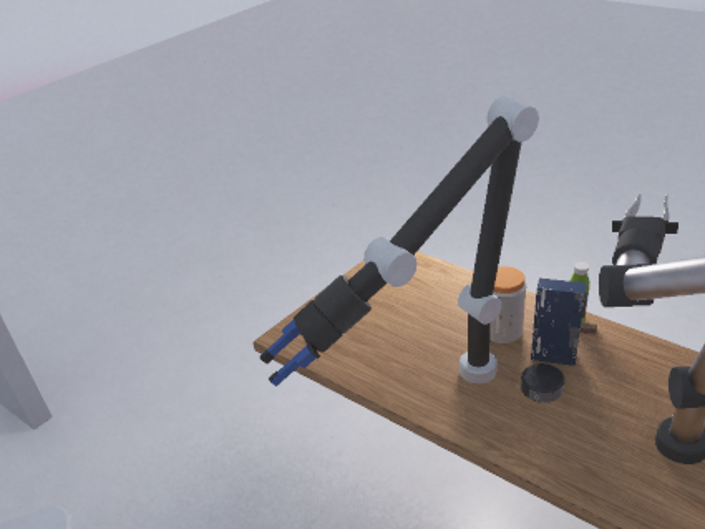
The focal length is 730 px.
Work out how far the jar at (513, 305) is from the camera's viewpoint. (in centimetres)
about 150 cm
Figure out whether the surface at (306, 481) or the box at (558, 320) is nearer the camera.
the box at (558, 320)
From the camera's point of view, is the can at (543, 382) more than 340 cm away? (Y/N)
N
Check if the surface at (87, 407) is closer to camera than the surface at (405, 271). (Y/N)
N
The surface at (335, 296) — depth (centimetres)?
about 112 cm
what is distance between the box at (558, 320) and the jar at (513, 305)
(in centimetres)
about 11 cm
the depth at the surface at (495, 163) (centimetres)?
about 126 cm
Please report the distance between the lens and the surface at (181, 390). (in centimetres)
about 244 cm
